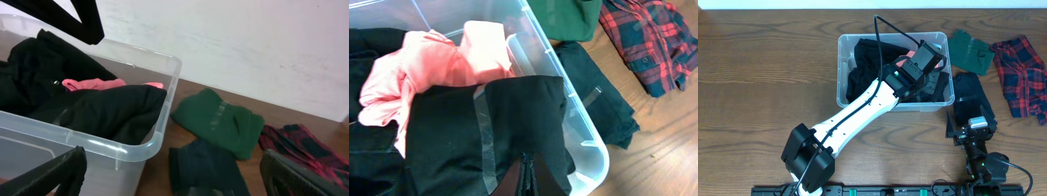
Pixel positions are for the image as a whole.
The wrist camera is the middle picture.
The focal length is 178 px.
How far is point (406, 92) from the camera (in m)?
0.19
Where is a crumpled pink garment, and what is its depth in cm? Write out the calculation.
Pixel: (431, 65)
Opposite edges: (365, 125), (501, 23)
Apparent size = sqrt((501 - 365)**2 + (125 - 23)**2) = 170 px
True size ~ 18.4 cm
Distance from the camera = focal length * true size / apparent size = 178 * 18.4 / 170 = 19.3 cm
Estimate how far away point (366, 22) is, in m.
0.19
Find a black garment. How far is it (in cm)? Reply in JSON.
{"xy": [485, 135], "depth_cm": 16.7}
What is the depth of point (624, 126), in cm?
32.2
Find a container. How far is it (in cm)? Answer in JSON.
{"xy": [588, 147], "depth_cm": 18.1}
